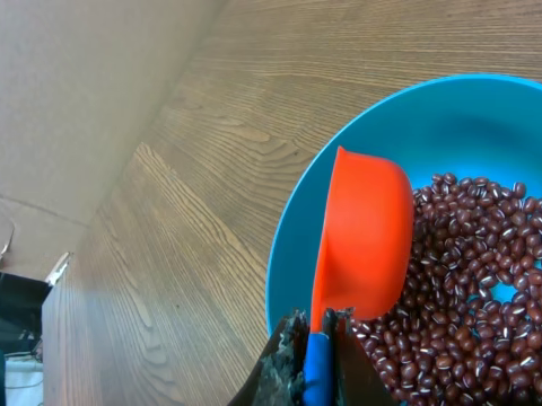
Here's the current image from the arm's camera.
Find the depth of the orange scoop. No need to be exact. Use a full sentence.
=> The orange scoop appears at a camera distance of 11 cm.
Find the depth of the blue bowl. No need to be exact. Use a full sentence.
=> The blue bowl appears at a camera distance of 18 cm.
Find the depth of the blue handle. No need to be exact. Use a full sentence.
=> The blue handle appears at a camera distance of 7 cm.
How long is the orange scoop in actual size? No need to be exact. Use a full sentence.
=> The real-world length of the orange scoop comes to approximately 5 cm.
